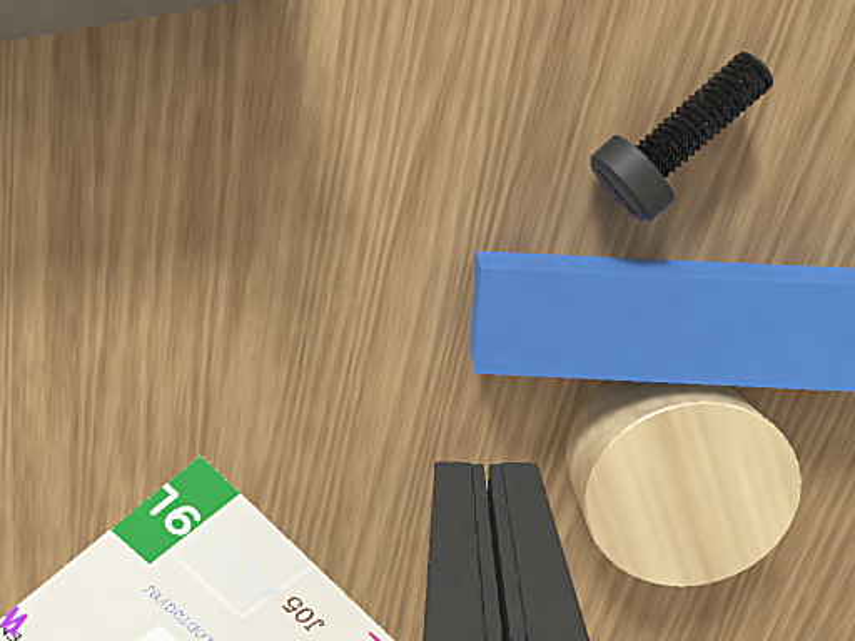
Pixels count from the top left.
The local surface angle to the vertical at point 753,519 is 90 deg.
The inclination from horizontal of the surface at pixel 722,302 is 0 deg.
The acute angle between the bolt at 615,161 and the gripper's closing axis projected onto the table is 44 deg.
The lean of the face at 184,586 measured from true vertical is 90 deg.
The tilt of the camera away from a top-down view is 17 deg.
